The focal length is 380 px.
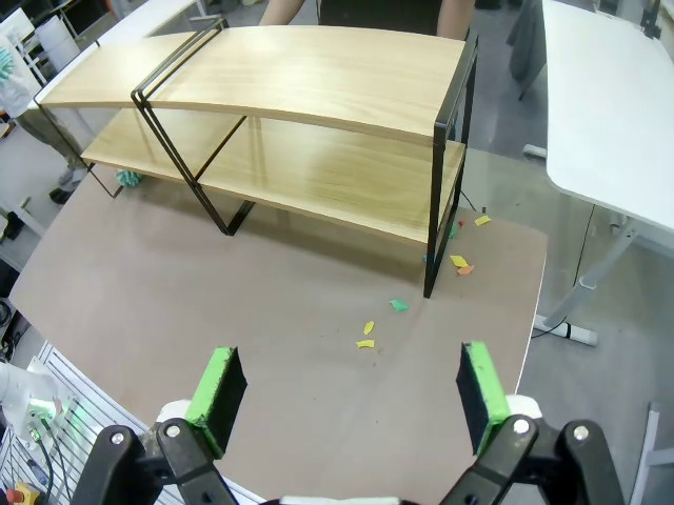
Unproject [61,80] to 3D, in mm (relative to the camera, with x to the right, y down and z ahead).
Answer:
(-607, -395, 611)

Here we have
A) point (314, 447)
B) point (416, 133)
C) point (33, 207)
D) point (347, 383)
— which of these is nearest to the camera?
point (416, 133)

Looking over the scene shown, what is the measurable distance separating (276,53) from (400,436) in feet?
1.847

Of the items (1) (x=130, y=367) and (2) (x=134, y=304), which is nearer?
(1) (x=130, y=367)

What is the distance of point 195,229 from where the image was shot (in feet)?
2.513

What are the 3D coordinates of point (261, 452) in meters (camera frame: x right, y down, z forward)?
(-0.117, 0.298, 0.527)

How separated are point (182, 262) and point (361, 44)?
1.757 ft

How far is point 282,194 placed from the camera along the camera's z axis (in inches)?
22.15

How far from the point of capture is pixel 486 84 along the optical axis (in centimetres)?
212.1

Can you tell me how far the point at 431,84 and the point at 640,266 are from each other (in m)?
1.730

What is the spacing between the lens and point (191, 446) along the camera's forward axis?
86mm

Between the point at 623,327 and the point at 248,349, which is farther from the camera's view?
the point at 623,327

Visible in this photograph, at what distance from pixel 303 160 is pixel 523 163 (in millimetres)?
1596

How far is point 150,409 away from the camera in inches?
22.92

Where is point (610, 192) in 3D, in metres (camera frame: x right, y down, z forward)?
(0.584, -0.145, 0.659)

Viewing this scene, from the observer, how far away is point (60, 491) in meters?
0.627

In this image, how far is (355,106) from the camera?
365 mm

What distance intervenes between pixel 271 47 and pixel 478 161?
63.26 inches

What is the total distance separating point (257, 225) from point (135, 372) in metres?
0.376

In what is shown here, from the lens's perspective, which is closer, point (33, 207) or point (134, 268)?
point (134, 268)

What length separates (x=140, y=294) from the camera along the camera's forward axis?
707 mm

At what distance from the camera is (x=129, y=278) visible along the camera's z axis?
2.402 ft

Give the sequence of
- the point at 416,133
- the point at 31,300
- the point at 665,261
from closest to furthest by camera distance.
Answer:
1. the point at 416,133
2. the point at 31,300
3. the point at 665,261
